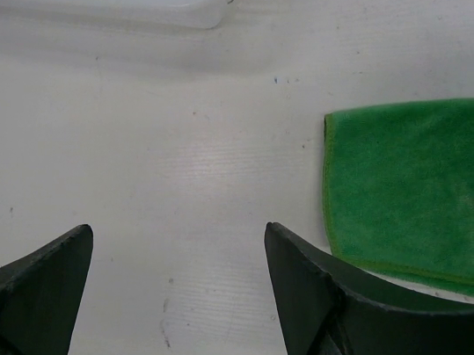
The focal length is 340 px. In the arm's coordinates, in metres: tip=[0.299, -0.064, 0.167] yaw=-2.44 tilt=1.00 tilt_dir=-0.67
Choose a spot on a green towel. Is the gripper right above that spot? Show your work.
Green towel: at (398, 163)
Going straight down, the gripper lands at: (239, 222)
Offset right in the picture: about 0.125 m
Offset up in the picture: about 0.045 m
Picture right, in the arm's axes = (cos(yaw), sin(yaw)) = (cos(-2.44), sin(-2.44)) = (-0.764, -0.645)
Picture up, in the arm's axes = (-sin(yaw), cos(yaw)) = (0.645, -0.764)
Move = offset right * picture right + offset up * picture up = 0.125 * (-0.764, -0.645) + 0.045 * (0.645, -0.764) = (-0.066, -0.115) m
New position = tip + move = (0.299, -0.064) + (-0.066, -0.115) = (0.233, -0.179) m
Length of the move = sqrt((-0.066)^2 + (-0.115)^2) = 0.133 m
Lined up (within 0.02 m)? 0.133 >= 0.02, so no
